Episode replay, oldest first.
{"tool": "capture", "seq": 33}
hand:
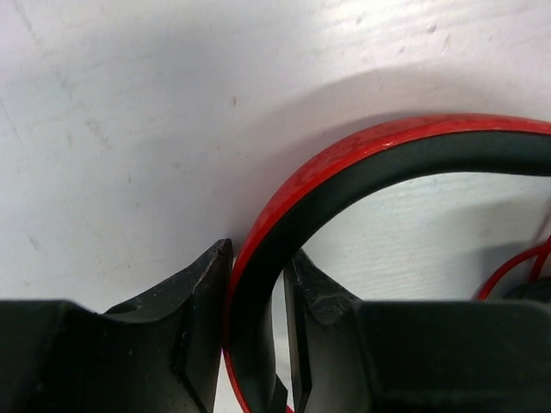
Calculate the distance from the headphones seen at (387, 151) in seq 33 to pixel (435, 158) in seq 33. 0.015 meters
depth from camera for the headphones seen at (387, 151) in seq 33 0.099 meters
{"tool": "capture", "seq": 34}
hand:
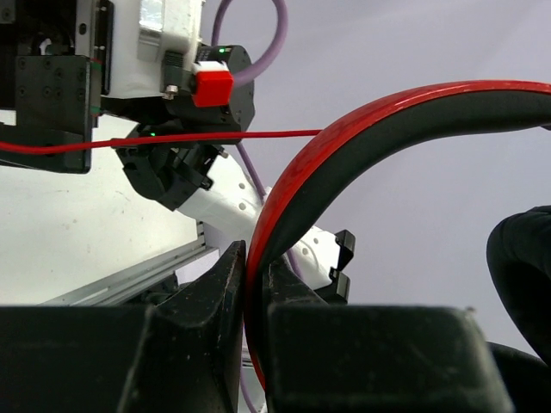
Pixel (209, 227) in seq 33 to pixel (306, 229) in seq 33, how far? 0.054 meters
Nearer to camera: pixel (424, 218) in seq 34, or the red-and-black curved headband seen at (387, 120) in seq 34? The red-and-black curved headband seen at (387, 120) in seq 34
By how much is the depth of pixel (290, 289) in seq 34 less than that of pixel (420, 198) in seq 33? 0.050 meters
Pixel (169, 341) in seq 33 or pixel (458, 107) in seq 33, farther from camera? Pixel (458, 107) in seq 33
